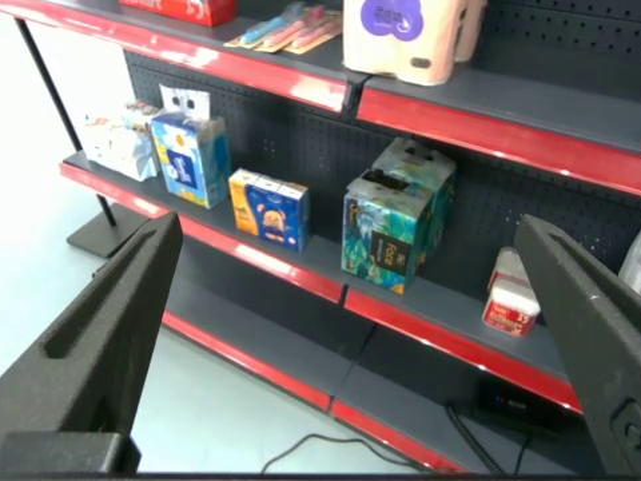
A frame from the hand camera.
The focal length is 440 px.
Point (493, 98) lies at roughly 55.3 centimetres from the camera.
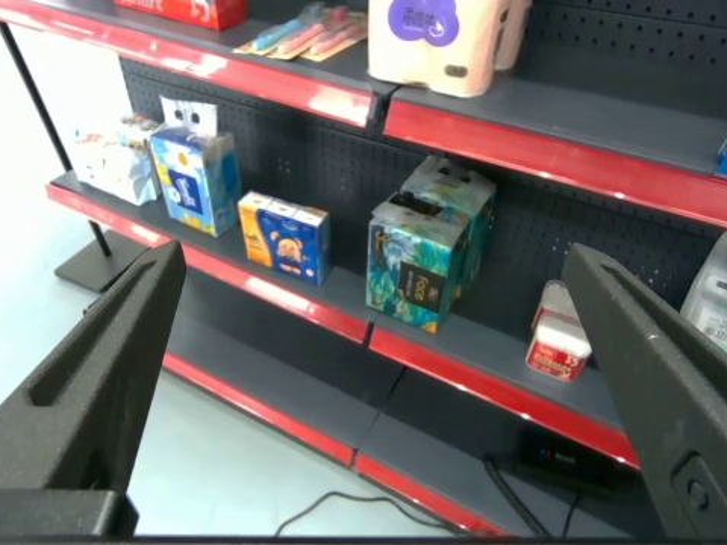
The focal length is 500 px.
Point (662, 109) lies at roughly 58.3 centimetres from the camera.
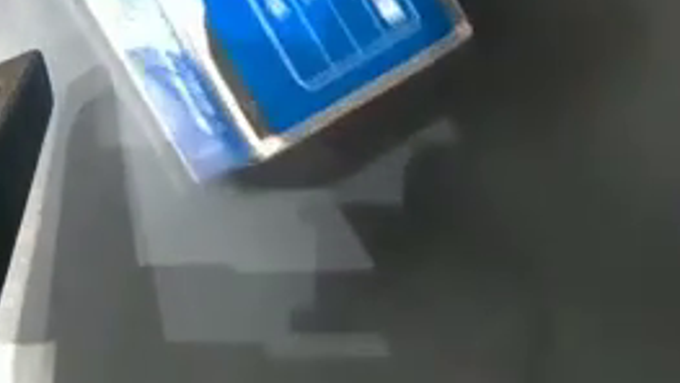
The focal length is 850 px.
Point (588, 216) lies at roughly 18.3 centimetres from the camera.
